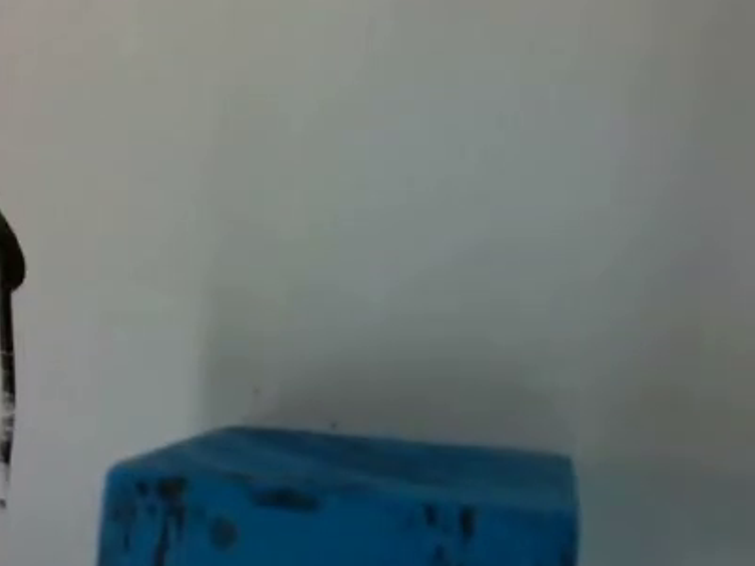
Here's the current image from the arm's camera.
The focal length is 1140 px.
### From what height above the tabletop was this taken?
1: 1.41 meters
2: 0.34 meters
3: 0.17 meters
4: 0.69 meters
3

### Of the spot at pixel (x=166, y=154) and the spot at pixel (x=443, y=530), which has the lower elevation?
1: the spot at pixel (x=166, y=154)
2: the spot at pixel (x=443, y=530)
1

